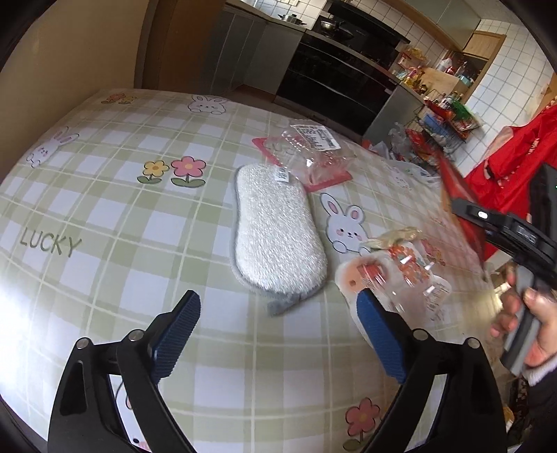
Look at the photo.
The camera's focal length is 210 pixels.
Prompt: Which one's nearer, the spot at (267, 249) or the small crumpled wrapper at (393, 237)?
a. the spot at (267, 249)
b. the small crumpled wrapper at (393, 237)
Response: a.

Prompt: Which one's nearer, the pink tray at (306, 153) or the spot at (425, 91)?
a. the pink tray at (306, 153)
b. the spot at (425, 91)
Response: a.

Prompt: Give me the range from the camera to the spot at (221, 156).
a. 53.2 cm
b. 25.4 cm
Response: b.

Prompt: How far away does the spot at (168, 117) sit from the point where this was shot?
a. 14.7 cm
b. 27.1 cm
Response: b.

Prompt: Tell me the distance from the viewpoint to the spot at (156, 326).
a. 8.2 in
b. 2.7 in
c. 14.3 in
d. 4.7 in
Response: b.

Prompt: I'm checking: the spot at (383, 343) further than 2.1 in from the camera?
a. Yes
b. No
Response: a.

